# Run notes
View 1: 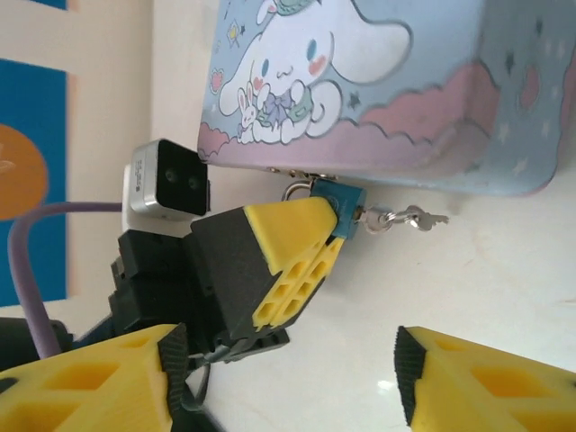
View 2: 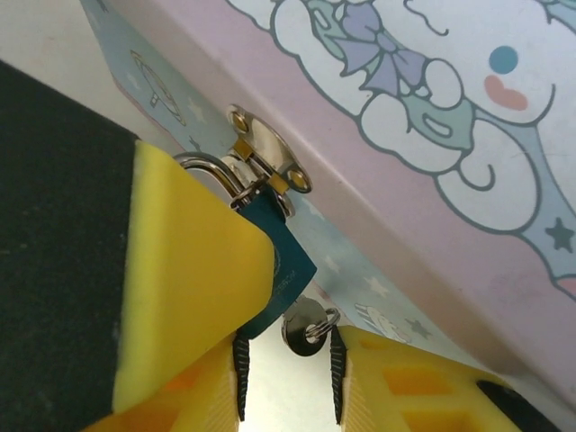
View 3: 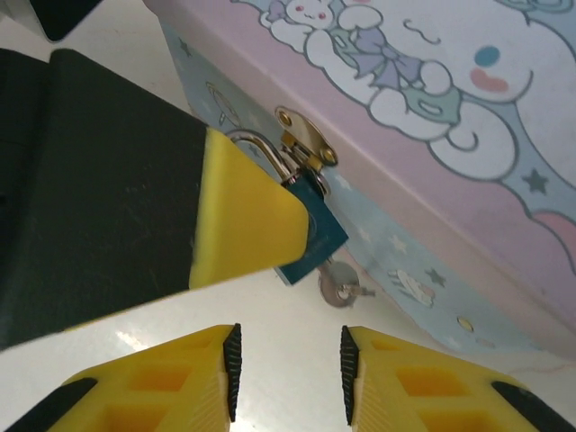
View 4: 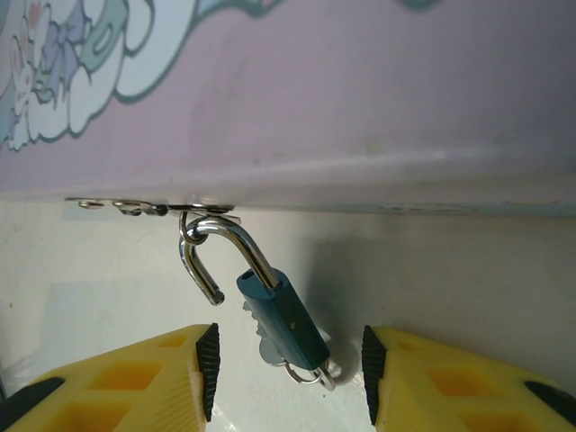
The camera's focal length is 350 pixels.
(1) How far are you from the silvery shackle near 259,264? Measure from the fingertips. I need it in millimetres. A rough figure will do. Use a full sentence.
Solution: The separation between the fingertips and the silvery shackle near 259,264 measures 24mm.
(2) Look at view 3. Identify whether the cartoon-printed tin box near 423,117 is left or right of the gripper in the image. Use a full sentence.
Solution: Relative to my fingers, the cartoon-printed tin box near 423,117 is on my right.
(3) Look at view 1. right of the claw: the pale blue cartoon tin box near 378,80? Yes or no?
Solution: yes
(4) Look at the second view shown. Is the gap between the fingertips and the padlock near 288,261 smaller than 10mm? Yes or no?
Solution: no
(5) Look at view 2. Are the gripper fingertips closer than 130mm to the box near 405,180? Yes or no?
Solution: yes
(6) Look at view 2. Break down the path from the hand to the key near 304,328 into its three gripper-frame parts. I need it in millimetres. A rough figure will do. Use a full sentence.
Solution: Relative to the jaws and in their own frame, the key near 304,328 is 3mm to the right, 5mm up and 0mm back.
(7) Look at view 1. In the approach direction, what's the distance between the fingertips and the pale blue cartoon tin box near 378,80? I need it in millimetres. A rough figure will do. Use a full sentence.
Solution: Along the tool axis, the pale blue cartoon tin box near 378,80 sits beyond the tool tip by 45mm.
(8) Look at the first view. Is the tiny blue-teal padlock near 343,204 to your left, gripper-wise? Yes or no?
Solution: no
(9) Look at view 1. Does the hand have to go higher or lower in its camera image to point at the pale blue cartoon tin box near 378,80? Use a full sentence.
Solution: To be aimed dead at the pale blue cartoon tin box near 378,80, I should move in my camera view up.
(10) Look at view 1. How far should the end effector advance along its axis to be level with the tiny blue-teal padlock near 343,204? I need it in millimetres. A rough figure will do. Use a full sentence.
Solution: For the fingertips to be even with the tiny blue-teal padlock near 343,204, the arm must advance 78mm.
